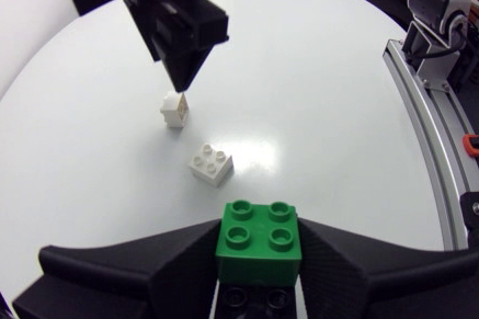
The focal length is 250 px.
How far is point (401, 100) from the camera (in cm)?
30.8
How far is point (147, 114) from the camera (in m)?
0.296
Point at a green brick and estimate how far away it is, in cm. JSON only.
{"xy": [258, 253], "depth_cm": 8.2}
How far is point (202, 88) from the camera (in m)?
0.318
